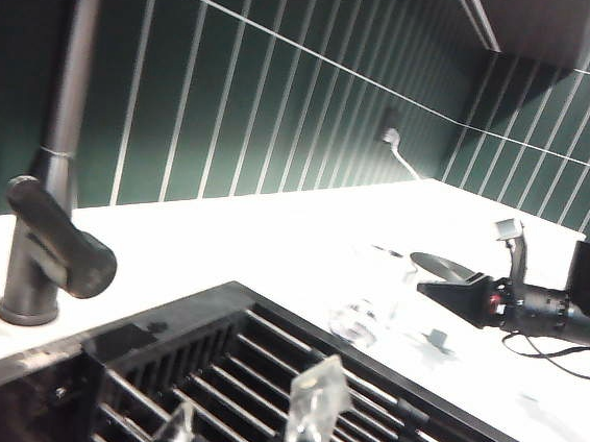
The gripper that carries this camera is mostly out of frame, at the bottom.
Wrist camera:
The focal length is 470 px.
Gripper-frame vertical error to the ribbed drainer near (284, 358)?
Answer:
28cm down.
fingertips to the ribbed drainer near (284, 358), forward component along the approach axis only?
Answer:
33cm forward.
